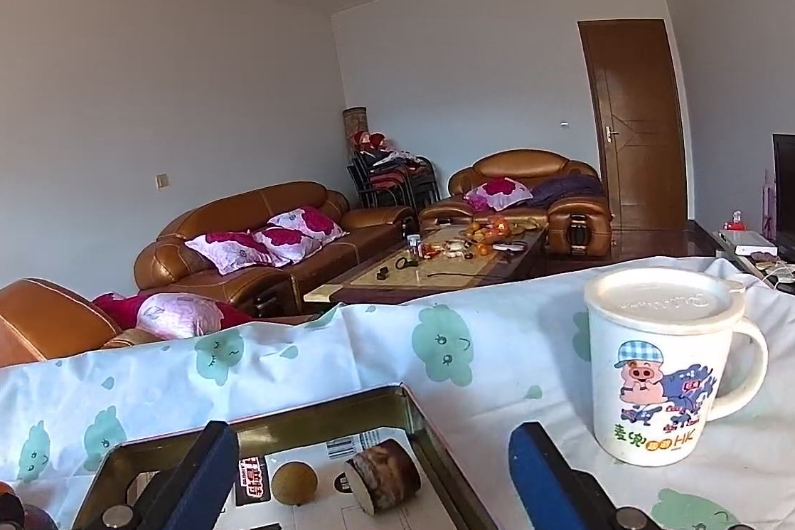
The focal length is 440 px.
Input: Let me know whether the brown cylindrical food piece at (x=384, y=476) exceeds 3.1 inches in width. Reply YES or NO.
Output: NO
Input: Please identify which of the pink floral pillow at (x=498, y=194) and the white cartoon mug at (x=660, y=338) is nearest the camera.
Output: That would be the white cartoon mug.
